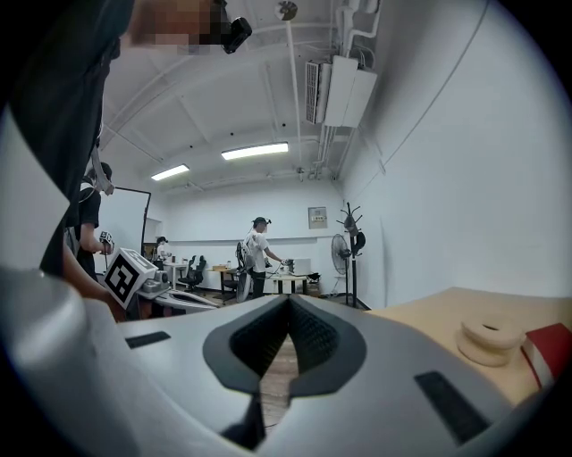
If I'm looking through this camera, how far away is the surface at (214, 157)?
The depth is 2662 mm.

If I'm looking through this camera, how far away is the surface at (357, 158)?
The depth is 2091 mm.

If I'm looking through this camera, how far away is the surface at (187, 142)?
The depth is 2217 mm.

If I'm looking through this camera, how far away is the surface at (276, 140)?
The depth is 2312 mm.

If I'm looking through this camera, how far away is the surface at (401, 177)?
The depth is 1130 mm.

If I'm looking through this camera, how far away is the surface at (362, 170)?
The depth is 2011 mm.

